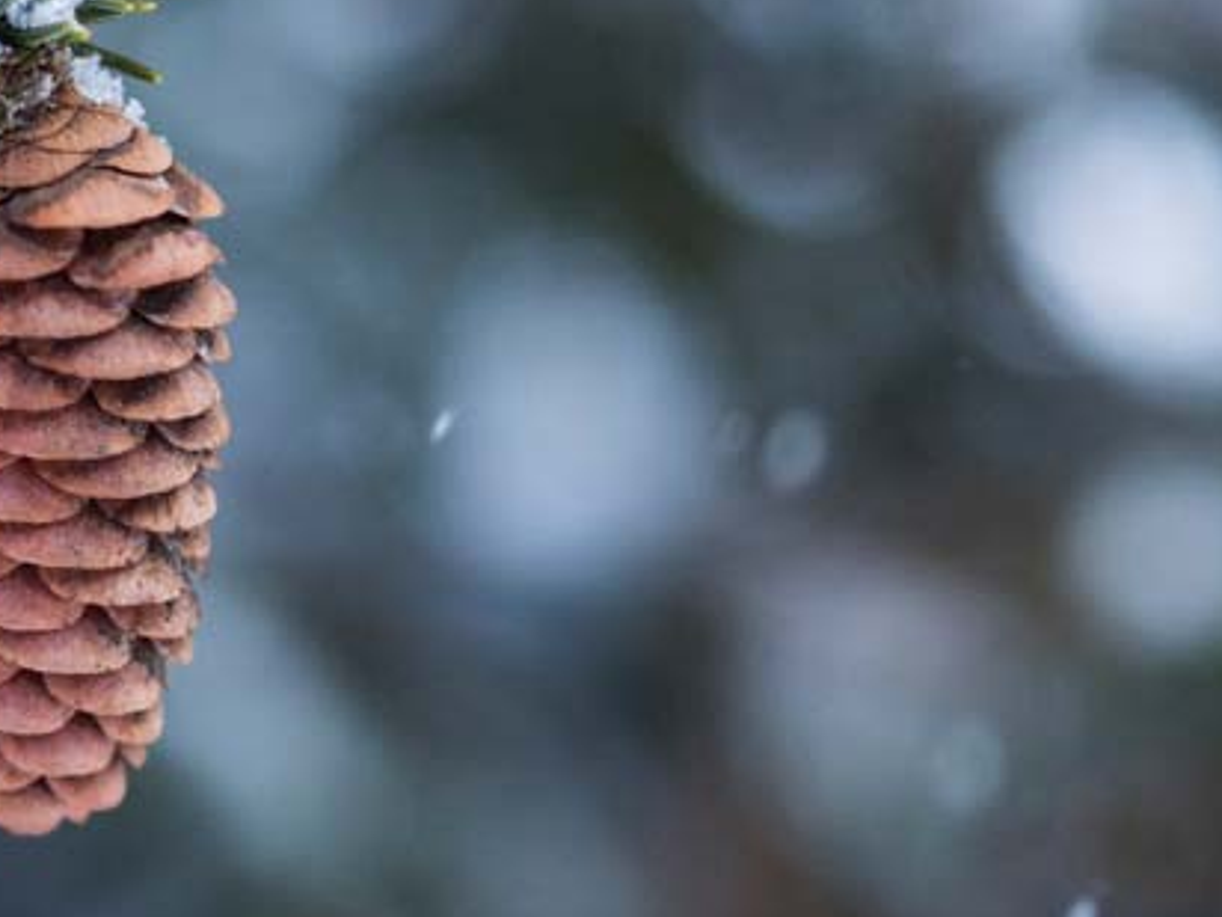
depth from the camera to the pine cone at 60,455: 271 millimeters.
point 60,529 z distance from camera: 277 millimeters.
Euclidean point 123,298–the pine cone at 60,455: 16 millimeters.
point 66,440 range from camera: 272 millimeters.
